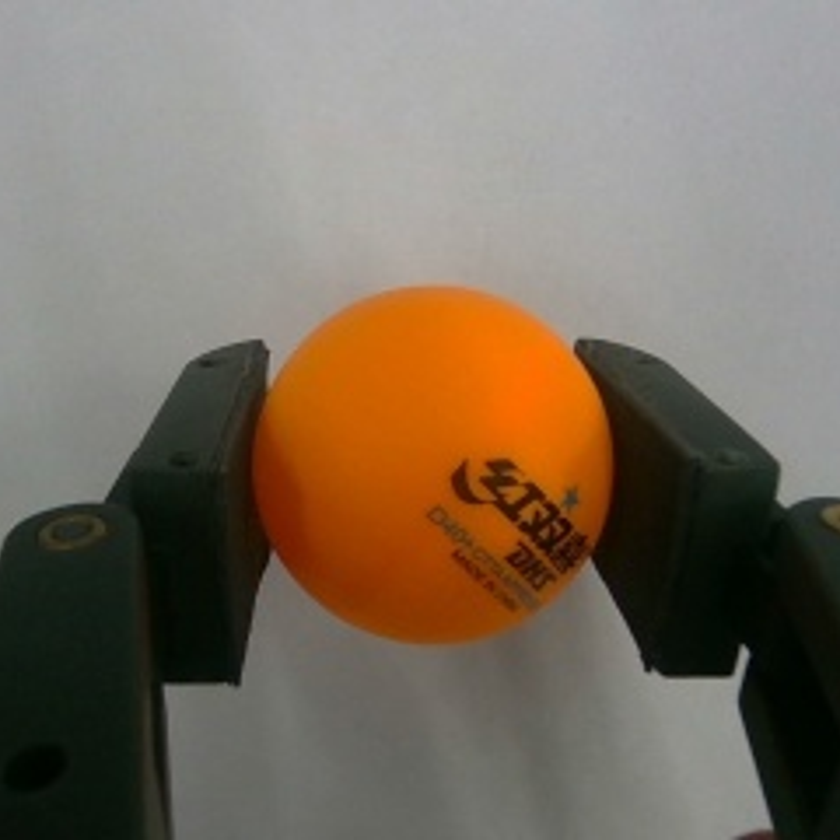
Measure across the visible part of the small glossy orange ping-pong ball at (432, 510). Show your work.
Actual span ≈ 4.2 cm
Endpoints: (432, 288), (432, 642)
Span in pixels = 642 − 288 = 354 px
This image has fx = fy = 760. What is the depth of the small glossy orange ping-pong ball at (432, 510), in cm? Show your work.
Distance from the camera = focal length × actual span ÷ span in pixels = 760 × 4.2 ÷ 354 = 9.0 cm
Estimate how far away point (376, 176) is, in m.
0.128
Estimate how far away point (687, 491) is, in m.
0.076
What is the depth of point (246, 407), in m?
0.092
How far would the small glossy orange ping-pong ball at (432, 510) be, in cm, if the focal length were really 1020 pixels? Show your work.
Distance from the camera = focal length × actual span ÷ span in pixels = 1020 × 4.2 ÷ 354 = 12.1 cm
